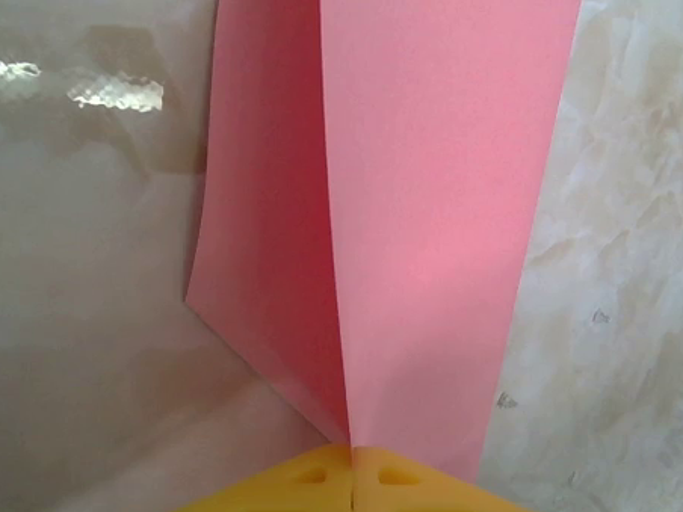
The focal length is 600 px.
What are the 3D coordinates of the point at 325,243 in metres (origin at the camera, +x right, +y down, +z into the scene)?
(-0.003, -0.002, 0.098)

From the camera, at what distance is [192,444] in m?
0.106

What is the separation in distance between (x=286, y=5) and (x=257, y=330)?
5.1 cm

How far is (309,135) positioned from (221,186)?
0.052ft

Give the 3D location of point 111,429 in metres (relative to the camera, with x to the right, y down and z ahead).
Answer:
(-0.037, 0.028, 0.095)

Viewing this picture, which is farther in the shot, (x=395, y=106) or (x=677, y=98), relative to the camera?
(x=677, y=98)

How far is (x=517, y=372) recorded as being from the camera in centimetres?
17.7

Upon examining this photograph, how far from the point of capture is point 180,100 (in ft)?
0.282

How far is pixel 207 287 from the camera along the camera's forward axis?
9.7 centimetres

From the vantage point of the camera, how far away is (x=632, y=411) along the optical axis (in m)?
0.255

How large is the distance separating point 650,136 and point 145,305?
0.168m

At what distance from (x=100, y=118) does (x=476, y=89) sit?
76mm

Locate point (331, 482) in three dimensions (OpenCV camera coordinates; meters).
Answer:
(-0.001, 0.029, 0.077)

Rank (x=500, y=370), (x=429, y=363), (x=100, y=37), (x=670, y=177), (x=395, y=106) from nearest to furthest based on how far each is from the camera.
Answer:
1. (x=100, y=37)
2. (x=395, y=106)
3. (x=429, y=363)
4. (x=500, y=370)
5. (x=670, y=177)

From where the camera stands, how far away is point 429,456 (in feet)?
0.480

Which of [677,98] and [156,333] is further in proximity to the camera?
[677,98]

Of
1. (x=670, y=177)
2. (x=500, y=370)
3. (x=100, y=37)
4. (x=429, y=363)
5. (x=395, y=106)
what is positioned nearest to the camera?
(x=100, y=37)

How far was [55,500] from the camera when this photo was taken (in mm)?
92

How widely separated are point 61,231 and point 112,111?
1.8 cm

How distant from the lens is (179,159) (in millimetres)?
89

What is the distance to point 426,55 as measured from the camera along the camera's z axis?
11.1cm

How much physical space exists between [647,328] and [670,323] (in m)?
0.024

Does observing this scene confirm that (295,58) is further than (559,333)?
No
